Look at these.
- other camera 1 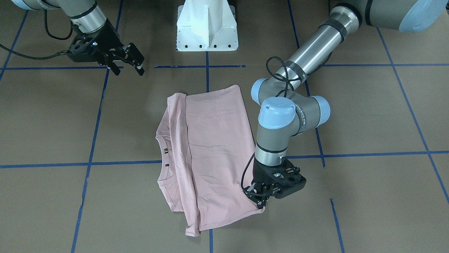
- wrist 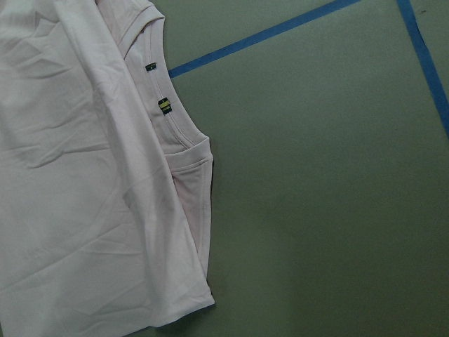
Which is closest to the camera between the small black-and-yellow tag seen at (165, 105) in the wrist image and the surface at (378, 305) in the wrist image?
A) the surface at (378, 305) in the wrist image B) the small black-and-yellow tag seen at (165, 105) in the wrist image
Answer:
A
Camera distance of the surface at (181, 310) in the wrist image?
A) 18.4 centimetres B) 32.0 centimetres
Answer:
B
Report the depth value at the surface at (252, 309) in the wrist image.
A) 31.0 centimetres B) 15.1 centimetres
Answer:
A
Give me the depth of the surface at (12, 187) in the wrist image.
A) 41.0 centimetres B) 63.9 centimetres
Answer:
A
